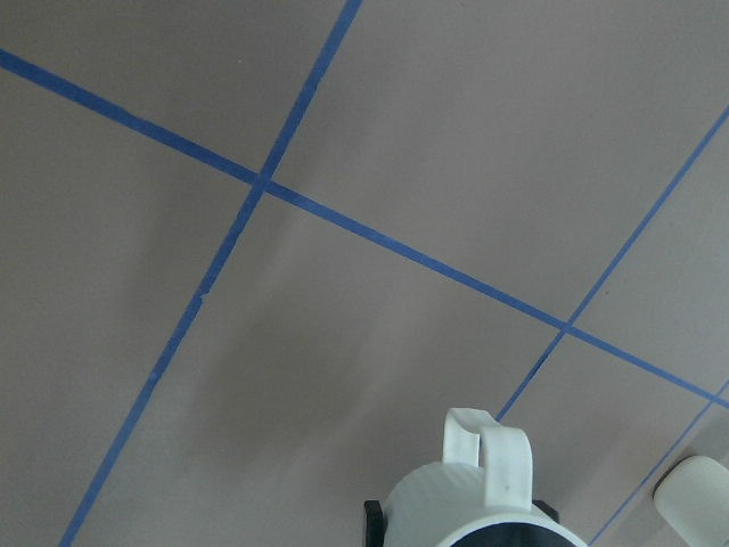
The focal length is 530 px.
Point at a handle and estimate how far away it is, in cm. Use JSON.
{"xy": [472, 427], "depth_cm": 23.9}
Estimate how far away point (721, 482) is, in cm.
82.4
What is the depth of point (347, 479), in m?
0.58
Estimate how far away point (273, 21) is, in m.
0.35
